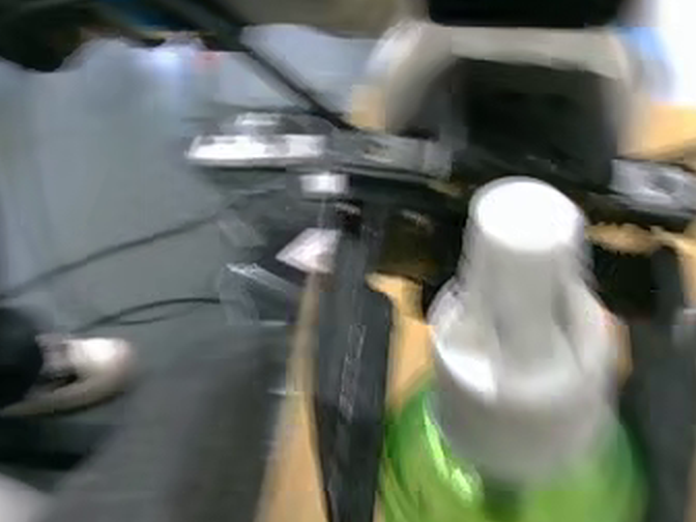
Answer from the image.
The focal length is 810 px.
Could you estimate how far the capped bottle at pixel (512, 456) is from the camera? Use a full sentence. Seen from the camera, the capped bottle at pixel (512, 456) lies at a depth of 104 millimetres.
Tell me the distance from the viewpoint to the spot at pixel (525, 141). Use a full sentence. The spot at pixel (525, 141) lies at roughly 164 millimetres from the camera.
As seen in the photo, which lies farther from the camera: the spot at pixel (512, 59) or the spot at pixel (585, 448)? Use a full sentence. Of the two, the spot at pixel (512, 59) and the spot at pixel (585, 448), the farther is the spot at pixel (512, 59).
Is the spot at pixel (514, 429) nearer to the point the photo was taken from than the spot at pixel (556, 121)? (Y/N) Y
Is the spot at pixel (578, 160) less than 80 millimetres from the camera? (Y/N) N
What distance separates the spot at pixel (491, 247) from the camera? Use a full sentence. Along the camera's viewing axis, the spot at pixel (491, 247) is 86 millimetres out.
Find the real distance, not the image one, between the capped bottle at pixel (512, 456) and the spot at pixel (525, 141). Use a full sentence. The vector from the capped bottle at pixel (512, 456) to the spot at pixel (525, 141) has a length of 80 millimetres.
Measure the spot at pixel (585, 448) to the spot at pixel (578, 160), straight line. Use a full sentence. Measured in 3D, the distance from the spot at pixel (585, 448) to the spot at pixel (578, 160) is 74 millimetres.
